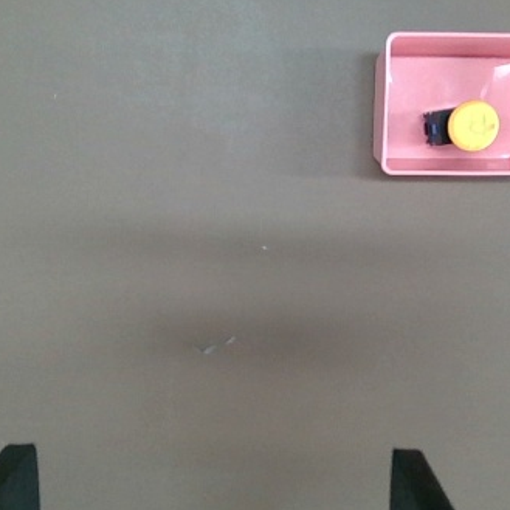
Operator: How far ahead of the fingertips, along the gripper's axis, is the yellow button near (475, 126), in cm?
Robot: 31.0 centimetres ahead.
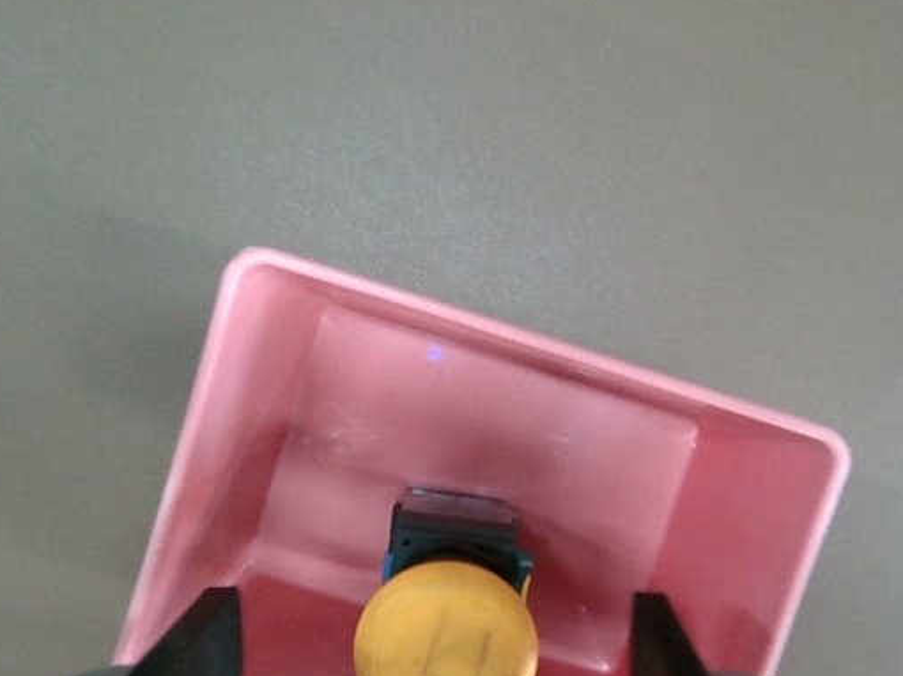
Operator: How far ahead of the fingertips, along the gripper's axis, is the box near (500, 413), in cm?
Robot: 6.6 centimetres ahead.
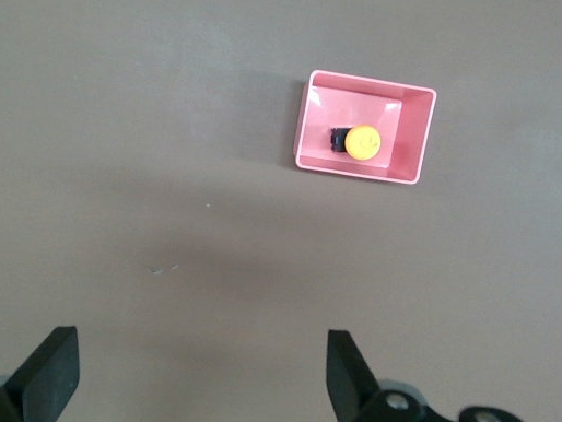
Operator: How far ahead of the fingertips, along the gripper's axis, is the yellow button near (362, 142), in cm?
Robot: 31.0 centimetres ahead.
